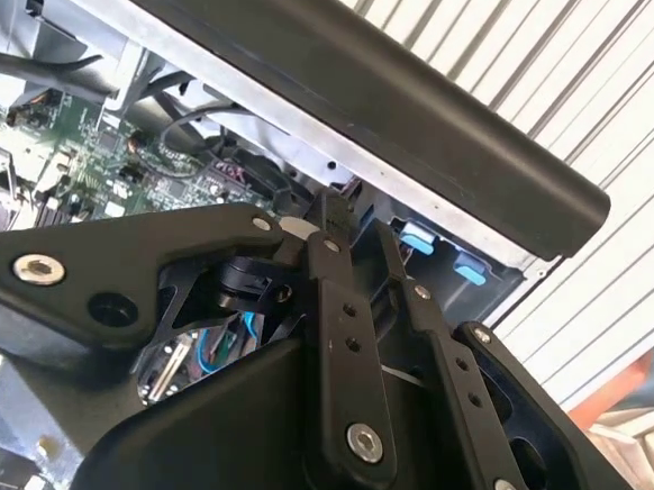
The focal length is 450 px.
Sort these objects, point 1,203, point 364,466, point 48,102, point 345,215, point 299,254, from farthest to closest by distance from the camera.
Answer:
point 1,203 → point 48,102 → point 345,215 → point 299,254 → point 364,466

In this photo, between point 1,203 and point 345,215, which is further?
point 1,203

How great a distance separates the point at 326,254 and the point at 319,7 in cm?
9.7

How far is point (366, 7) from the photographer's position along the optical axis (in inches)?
11.82

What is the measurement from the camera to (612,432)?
63.7cm

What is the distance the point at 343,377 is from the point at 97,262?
0.147ft

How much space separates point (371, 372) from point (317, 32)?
12.6 centimetres

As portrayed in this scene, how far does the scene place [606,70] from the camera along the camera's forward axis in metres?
0.32

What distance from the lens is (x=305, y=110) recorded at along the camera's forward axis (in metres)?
0.17

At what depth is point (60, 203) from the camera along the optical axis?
0.34 m

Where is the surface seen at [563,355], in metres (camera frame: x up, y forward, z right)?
(-0.114, 0.450, 0.244)

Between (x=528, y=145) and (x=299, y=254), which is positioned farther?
(x=528, y=145)

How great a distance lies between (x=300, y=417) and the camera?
0.07 metres

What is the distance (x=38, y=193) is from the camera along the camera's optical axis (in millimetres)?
335

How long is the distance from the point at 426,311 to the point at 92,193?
322mm

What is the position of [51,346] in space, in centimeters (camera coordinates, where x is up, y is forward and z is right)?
(-1.4, 6.3, -3.9)

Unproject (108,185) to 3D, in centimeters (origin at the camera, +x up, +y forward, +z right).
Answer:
(4.6, 34.7, -17.0)

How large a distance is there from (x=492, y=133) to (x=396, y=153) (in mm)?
39

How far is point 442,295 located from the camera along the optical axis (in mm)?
271

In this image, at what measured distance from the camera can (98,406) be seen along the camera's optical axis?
0.213 ft

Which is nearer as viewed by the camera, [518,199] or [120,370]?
[120,370]

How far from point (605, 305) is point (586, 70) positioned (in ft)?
0.73

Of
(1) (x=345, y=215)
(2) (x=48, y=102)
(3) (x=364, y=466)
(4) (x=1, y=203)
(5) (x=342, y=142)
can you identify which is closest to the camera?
(3) (x=364, y=466)
